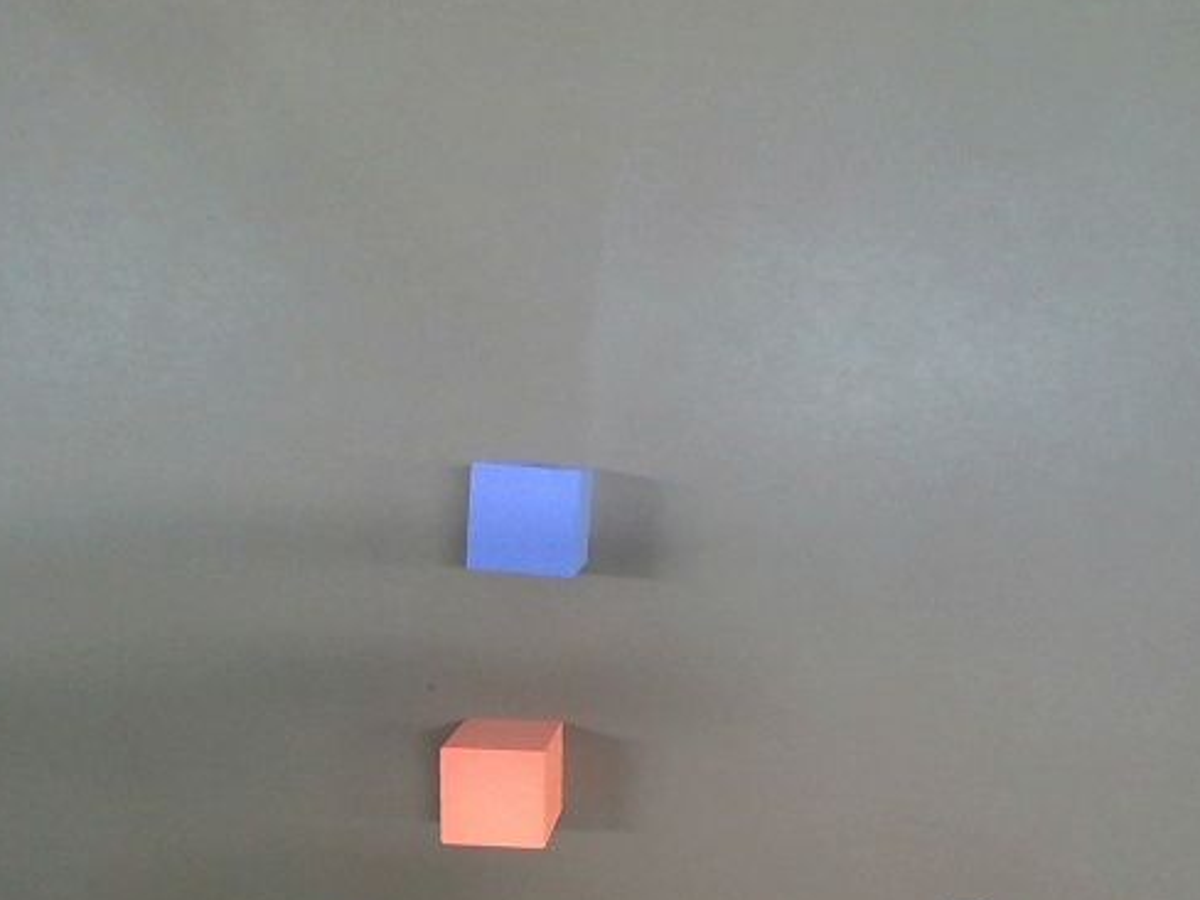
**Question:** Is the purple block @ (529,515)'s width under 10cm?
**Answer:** Yes.

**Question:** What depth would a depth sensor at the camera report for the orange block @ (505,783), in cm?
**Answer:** 55.9cm.

